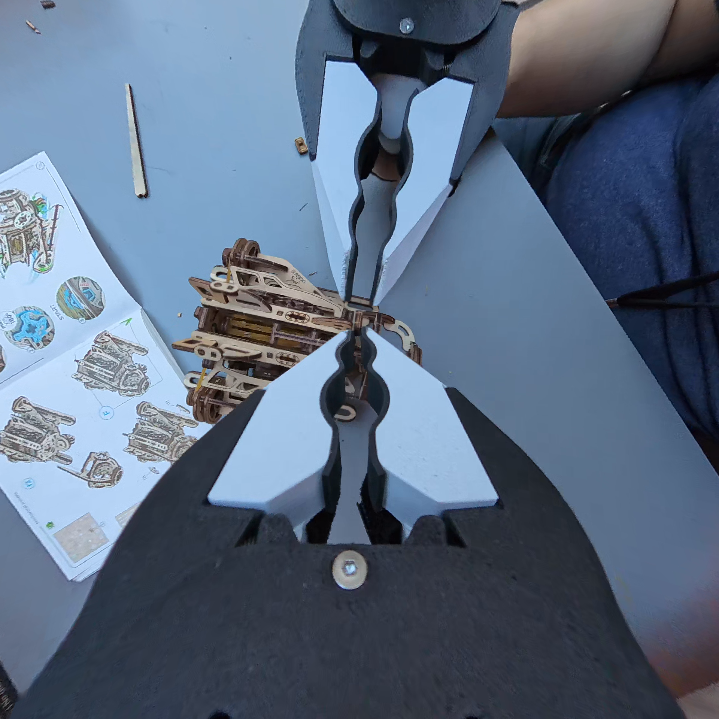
> Estimate, in the real 3D scene, the distance from the spot at (506, 495) to the grey tabletop at (218, 128). Measure in cm. Format: JSON
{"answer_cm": 32.5}
> Give me the range from the camera to the spot at (19, 425). Measure in cm. Format: JSON
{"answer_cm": 21.6}
> Depth check: which is nearer the camera, the spot at (158, 497) or the grey tabletop at (218, 128)? Format: JSON
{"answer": "spot at (158, 497)"}
> Between the spot at (346, 163) and the spot at (230, 542), which is further from where the shot was taken? Format: JSON
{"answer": "spot at (346, 163)"}
> Tell me the distance from the viewpoint to the spot at (178, 201). Measure in cm. Format: JSON
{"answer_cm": 24.5}
> ok so the spot at (271, 134) and the spot at (506, 495), which one is further away from the camera in this shot
Format: JSON
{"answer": "spot at (271, 134)"}
> Distance of the spot at (158, 497) relative to the spot at (19, 425) in cm? Format: JSON
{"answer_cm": 25.1}
